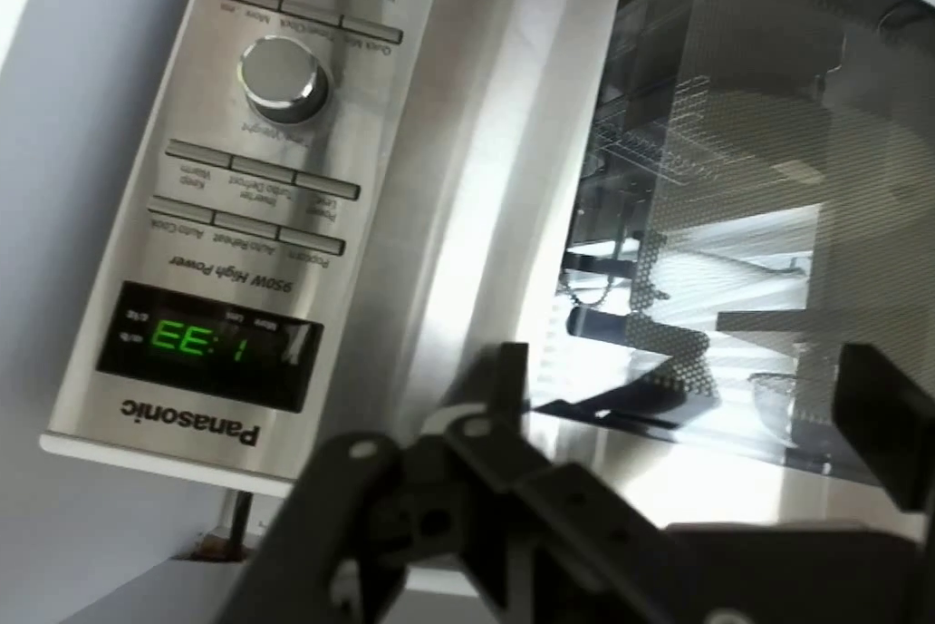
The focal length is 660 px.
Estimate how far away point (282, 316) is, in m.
0.230
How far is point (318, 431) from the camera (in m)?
0.229
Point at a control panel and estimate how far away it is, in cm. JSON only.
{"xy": [217, 199], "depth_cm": 23.2}
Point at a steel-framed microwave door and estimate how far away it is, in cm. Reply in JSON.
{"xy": [479, 153], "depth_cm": 24.6}
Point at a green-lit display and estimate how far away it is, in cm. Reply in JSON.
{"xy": [208, 346], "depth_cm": 22.6}
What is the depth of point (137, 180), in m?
0.230
